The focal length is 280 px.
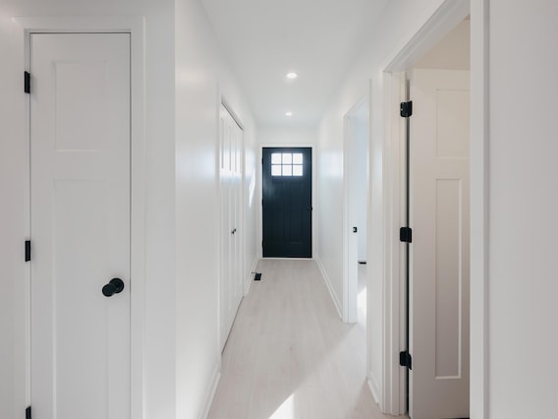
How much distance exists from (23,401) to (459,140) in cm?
260

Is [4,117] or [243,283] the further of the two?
[243,283]

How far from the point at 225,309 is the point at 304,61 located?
2.37m

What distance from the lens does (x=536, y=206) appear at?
2.49ft

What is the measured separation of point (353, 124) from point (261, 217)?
9.62 feet

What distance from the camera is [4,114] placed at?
1.28m

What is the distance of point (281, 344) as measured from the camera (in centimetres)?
254

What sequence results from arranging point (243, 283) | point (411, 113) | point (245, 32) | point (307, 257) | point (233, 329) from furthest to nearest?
point (307, 257) > point (243, 283) > point (233, 329) > point (245, 32) > point (411, 113)

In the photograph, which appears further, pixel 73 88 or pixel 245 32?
pixel 245 32

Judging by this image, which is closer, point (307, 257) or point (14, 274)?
point (14, 274)

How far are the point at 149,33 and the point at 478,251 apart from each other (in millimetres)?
1579

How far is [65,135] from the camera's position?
1287mm

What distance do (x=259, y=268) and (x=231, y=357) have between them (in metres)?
2.60

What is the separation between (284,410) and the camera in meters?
1.79

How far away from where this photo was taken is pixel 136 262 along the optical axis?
1.28 m

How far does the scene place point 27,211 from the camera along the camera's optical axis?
4.23ft

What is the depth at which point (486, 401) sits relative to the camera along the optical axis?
3.06ft

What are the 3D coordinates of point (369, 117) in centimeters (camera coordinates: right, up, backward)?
(65, 66, -206)

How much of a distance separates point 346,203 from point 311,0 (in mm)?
1839

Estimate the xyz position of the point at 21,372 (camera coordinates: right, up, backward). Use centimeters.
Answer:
(-119, -75, -130)

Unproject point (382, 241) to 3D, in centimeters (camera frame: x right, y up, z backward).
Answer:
(64, -20, -178)

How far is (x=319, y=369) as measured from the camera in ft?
7.25

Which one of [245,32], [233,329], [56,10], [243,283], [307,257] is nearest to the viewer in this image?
[56,10]
